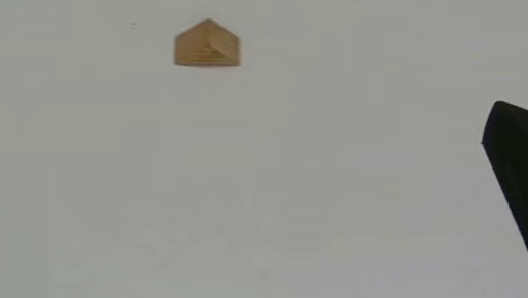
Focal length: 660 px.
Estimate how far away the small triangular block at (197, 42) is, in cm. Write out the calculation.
Physical span ≈ 4.6 cm
Edge pixels: (175, 42), (238, 42)
Apparent span = 238 - 175 = 63 px
Depth = focal length · physical span / apparent span = 660 · 4.6 / 63 = 48.2 cm
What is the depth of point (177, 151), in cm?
45.5
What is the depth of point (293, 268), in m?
0.42
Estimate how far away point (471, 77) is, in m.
0.48
